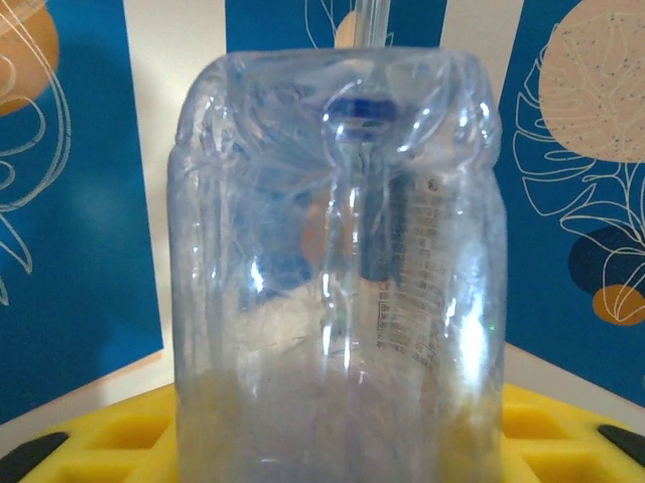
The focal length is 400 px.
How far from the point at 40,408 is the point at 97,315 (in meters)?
0.126

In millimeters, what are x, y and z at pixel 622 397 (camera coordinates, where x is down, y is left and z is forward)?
(225, -428, 561)

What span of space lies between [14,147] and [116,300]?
0.696ft

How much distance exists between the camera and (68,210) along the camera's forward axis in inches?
16.85

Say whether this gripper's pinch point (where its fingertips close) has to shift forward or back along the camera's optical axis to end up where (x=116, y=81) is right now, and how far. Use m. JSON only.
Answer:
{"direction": "forward", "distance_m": 0.328}

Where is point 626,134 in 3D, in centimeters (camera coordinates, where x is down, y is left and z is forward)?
(-13.2, -37.5, 48.5)

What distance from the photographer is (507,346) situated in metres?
0.658

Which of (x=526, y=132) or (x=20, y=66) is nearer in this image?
(x=20, y=66)

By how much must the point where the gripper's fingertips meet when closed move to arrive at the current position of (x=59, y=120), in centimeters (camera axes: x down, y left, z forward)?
(-15.7, 26.6, 30.2)

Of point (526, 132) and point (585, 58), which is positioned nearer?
point (585, 58)

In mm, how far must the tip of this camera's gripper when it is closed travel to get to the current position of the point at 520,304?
623

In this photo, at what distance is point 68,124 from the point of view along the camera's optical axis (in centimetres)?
40.1

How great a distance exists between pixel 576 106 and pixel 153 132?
1.759ft

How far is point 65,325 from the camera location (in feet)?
1.528

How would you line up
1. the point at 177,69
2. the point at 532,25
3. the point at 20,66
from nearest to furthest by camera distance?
the point at 20,66 < the point at 177,69 < the point at 532,25

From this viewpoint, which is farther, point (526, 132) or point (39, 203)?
point (526, 132)

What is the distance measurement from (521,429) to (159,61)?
497 millimetres

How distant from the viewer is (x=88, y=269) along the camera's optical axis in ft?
1.523

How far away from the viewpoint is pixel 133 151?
459mm

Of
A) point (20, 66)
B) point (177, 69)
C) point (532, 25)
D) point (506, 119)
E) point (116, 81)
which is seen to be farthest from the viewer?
point (506, 119)

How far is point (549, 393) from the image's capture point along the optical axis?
628 mm

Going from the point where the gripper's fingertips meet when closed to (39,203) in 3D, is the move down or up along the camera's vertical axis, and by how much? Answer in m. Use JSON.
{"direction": "up", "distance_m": 0.073}

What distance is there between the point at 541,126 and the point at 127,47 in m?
0.530

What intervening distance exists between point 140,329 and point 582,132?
2.132ft

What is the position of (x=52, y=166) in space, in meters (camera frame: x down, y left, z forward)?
(-0.076, 0.277, 0.403)

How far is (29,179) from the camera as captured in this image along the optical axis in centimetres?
39.2

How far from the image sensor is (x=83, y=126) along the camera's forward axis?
412mm
